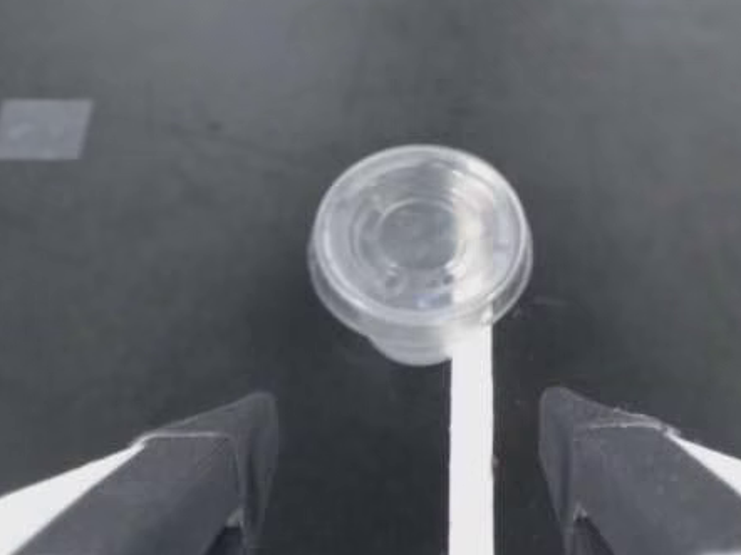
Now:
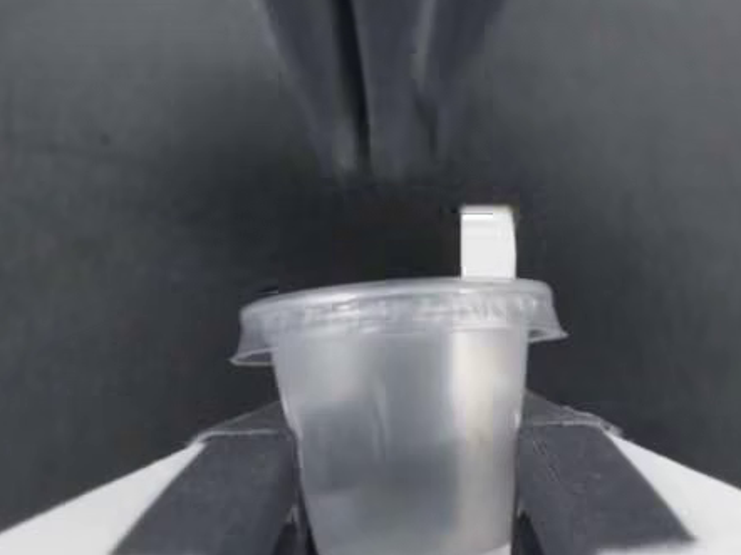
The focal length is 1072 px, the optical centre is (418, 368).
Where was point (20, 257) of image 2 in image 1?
[158, 201]
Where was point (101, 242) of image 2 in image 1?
[214, 192]
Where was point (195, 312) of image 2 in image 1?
[279, 239]
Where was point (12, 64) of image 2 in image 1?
[153, 76]
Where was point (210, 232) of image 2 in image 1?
[290, 188]
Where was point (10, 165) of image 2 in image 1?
[152, 141]
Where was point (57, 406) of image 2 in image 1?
[183, 296]
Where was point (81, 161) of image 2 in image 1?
[201, 140]
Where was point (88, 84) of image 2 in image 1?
[206, 90]
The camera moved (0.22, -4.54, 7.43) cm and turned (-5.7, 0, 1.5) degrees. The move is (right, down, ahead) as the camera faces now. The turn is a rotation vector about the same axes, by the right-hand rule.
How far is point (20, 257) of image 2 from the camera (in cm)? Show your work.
In image 1: (158, 201)
Lens distortion: small
Without the rotation = (158, 201) rotated by (5.7, 0, -1.5) degrees = (147, 97)
Disparity in y = 97 - 257 = -160 px
Pixels from centre = 97 - 368 = -271 px
Depth = (focal length * move down - pixels from centre * move ahead) / disparity = (1072 * (-4.54) - (-271) * 7.43) / (-160) = (-4866.88 - (-2013.53)) / (-160) = -2853.35 / (-160) = 17.8 cm
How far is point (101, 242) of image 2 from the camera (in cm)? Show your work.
In image 1: (214, 192)
Lens distortion: small
Without the rotation = (214, 192) rotated by (5.7, 0, -1.5) degrees = (204, 86)
Disparity in y = 86 - 242 = -156 px
Pixels from centre = 86 - 368 = -282 px
Depth = (focal length * move down - pixels from centre * move ahead) / disparity = (1072 * (-4.54) - (-282) * 7.43) / (-156) = (-4866.88 - (-2095.26)) / (-156) = -2771.62 / (-156) = 17.8 cm
